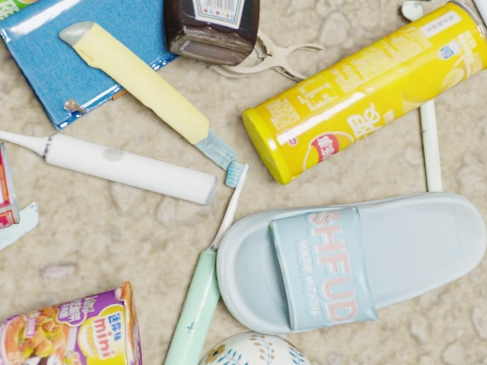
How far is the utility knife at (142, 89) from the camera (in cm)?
70.6
